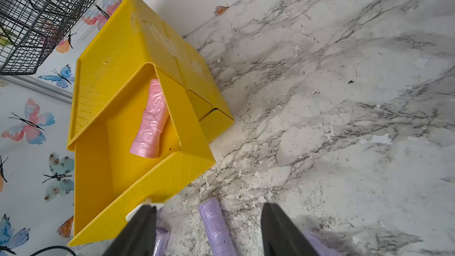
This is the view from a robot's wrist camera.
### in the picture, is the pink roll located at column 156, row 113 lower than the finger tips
no

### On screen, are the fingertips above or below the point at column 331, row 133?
below

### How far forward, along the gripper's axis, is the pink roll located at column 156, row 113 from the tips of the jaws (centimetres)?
17.3 cm

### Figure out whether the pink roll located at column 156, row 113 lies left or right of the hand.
left

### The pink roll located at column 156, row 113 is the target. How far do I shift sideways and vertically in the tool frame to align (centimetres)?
left: 6.4 cm, then down: 4.7 cm

